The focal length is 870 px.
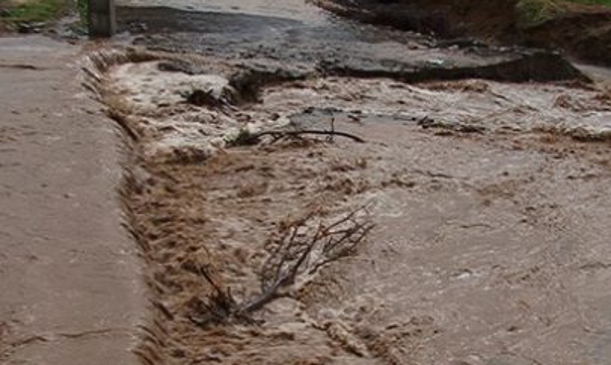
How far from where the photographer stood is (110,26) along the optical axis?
612 inches

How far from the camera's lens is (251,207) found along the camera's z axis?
25.5ft

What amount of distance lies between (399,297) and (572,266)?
1.52 m

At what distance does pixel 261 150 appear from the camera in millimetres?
9487

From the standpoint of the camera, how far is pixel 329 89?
12819 mm

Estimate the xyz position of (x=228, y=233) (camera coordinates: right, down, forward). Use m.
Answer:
(-0.63, 0.41, 7.09)

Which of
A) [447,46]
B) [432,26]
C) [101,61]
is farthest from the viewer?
[432,26]

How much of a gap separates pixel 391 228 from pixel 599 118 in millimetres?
5654

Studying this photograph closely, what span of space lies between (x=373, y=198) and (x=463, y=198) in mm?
862

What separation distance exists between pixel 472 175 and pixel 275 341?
4.13 m

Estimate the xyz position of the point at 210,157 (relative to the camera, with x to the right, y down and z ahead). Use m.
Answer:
(-1.00, -0.26, 9.19)

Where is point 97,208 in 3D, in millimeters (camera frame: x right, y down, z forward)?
(-1571, 199, 6588)

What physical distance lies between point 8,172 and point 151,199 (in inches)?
47.5

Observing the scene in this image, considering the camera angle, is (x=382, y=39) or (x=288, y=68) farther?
(x=382, y=39)

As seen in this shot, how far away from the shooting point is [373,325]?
5562mm

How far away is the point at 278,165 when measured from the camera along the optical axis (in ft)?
29.3

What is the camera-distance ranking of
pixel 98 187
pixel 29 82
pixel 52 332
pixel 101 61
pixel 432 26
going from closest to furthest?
pixel 52 332 → pixel 98 187 → pixel 29 82 → pixel 101 61 → pixel 432 26

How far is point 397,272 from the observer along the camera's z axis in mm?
6424

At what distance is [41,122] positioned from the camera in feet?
28.6

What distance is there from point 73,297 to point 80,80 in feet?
20.7

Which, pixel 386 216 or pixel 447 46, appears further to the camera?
pixel 447 46

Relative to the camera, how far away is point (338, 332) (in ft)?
17.9

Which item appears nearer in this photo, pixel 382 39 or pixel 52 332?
pixel 52 332
